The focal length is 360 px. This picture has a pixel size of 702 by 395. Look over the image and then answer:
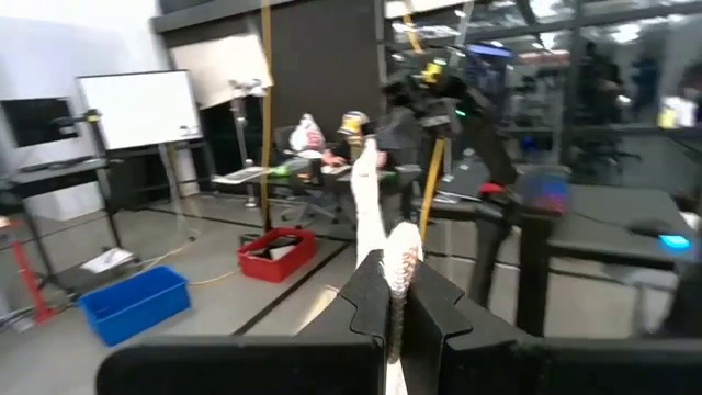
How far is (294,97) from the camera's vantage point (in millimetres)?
3888

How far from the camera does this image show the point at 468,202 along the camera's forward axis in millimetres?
1143

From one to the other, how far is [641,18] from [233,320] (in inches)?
139.76

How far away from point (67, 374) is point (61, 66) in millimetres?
3534

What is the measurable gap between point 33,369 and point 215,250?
59.61 inches

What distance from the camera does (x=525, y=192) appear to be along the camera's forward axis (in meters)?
1.143

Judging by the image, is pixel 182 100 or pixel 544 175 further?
pixel 182 100

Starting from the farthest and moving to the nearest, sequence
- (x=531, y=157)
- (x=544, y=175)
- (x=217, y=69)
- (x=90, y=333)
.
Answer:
(x=217, y=69)
(x=531, y=157)
(x=90, y=333)
(x=544, y=175)

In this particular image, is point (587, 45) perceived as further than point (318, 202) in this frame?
No

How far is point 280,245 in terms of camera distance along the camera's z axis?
2.959 m

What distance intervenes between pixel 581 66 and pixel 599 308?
1.879 meters

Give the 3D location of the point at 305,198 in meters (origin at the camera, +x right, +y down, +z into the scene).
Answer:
(-0.518, -0.031, 3.794)

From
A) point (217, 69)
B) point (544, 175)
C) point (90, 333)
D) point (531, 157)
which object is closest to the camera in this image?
point (544, 175)

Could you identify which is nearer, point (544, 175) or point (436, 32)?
point (544, 175)

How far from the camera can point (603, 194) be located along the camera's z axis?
119.7 cm

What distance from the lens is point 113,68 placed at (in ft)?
14.098

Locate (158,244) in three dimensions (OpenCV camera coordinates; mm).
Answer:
(-1997, 441, 3602)

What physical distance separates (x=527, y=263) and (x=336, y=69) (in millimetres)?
2951

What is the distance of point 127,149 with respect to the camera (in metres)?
4.288

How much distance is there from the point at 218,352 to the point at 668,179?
362.4 cm

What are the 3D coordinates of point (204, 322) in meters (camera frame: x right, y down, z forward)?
(-0.991, 0.803, 2.340)

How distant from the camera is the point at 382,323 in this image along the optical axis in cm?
6.2

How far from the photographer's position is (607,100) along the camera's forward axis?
2761mm
